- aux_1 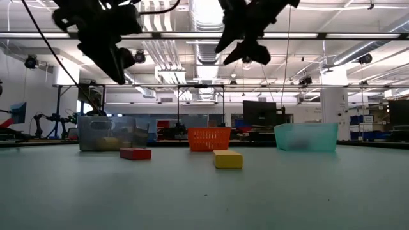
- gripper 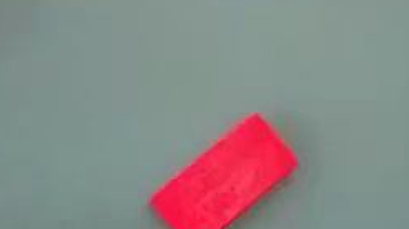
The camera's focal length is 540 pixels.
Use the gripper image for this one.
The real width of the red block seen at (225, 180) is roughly 0.03 m.
